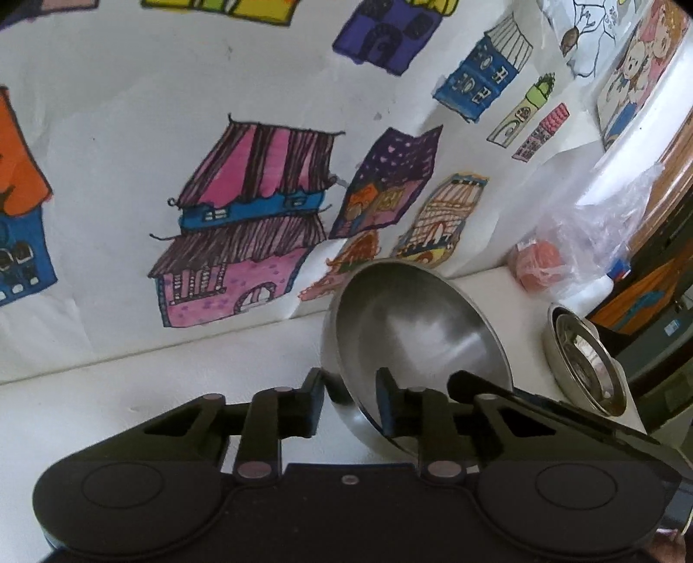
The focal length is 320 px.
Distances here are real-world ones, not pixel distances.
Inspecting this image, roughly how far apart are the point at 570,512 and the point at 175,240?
0.14 metres

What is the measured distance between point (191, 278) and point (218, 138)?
0.07 metres

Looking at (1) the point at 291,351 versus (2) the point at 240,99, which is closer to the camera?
(2) the point at 240,99

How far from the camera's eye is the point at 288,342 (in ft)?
0.63

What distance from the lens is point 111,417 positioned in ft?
0.37

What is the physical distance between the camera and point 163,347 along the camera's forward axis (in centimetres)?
14.8

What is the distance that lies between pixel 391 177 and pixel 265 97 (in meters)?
0.08

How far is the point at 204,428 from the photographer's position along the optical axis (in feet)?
0.24

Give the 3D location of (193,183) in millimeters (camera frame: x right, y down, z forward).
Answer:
(-51, -37, 92)

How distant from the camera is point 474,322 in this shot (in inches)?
8.13

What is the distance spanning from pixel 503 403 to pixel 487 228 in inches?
8.79

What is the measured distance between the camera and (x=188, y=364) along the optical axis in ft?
0.49

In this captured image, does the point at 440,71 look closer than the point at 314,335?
Yes

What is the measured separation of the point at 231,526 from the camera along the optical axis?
4.1 centimetres

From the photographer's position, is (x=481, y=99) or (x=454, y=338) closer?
(x=481, y=99)

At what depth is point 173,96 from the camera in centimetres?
6.5

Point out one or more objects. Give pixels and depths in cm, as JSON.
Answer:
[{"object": "steel bowl", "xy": [416, 329], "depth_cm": 20.1}, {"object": "white table", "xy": [130, 399], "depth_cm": 12.4}]

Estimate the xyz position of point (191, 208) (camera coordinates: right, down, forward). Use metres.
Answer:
(-0.054, -0.031, 0.099)
